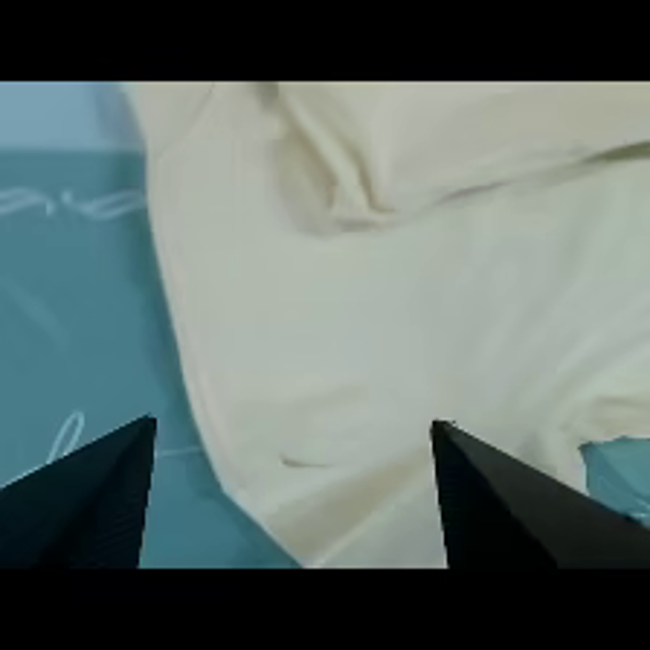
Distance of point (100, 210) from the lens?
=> 9.5 in.
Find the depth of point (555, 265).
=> 13.7 in.
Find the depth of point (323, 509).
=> 14.1 in.
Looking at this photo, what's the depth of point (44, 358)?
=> 10.1 in.
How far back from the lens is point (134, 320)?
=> 10.5 in.
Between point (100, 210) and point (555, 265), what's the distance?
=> 8.8 in.
